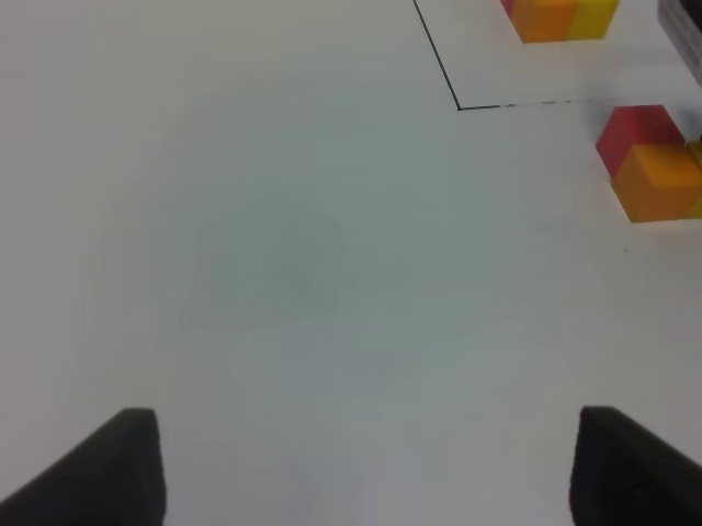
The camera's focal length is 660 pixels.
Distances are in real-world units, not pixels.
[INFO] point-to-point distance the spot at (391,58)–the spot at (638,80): 21 centimeters.
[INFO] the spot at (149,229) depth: 45 centimeters.
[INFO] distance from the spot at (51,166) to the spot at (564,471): 39 centimeters.
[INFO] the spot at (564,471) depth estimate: 37 centimeters.
